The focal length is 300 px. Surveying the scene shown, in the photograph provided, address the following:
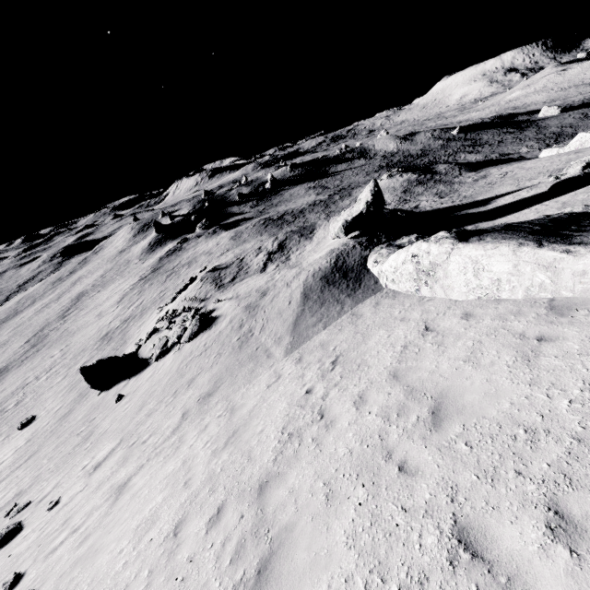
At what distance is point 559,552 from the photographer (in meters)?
3.23

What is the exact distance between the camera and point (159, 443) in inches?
436

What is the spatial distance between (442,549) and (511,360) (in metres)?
4.00

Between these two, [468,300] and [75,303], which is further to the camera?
[75,303]

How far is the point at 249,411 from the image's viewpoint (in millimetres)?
9875

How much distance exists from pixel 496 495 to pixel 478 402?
1.86 meters

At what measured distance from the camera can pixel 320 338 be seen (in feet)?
40.5

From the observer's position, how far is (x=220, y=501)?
6.72 metres

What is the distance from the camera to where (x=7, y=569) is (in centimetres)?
896

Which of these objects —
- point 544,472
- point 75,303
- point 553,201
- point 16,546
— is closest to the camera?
point 544,472

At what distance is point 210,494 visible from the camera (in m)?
7.13

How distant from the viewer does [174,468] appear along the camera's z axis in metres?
9.01

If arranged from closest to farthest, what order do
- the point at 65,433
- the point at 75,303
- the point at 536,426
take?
1. the point at 536,426
2. the point at 65,433
3. the point at 75,303

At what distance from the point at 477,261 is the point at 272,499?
28.6ft

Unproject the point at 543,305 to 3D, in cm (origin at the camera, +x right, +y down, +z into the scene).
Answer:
(623, 27, 739)

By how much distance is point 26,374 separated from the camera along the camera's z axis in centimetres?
3778

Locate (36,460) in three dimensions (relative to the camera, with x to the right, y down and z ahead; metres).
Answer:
(-14.78, 9.46, 16.86)

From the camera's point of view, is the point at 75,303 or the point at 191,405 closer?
the point at 191,405

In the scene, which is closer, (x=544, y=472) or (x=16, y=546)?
(x=544, y=472)

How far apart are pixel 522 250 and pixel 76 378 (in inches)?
1392

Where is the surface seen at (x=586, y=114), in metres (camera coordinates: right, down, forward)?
(73.25, -45.25, 74.06)

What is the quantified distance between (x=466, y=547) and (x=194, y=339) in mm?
16636

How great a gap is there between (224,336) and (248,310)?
2.40 m
